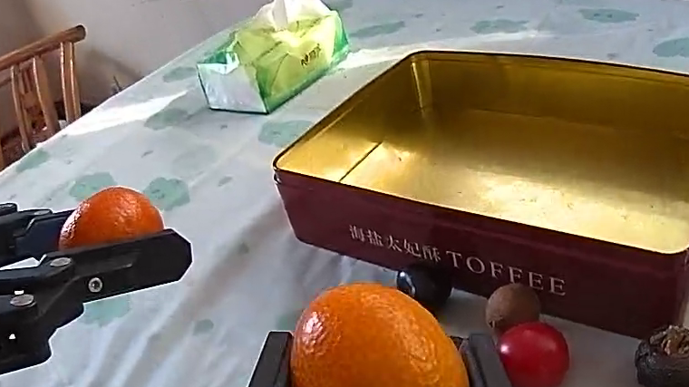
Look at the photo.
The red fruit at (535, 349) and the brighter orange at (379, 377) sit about 13.2 centimeters from each other.
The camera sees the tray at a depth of 33.8 centimeters.
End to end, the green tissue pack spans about 15.4 centimeters.
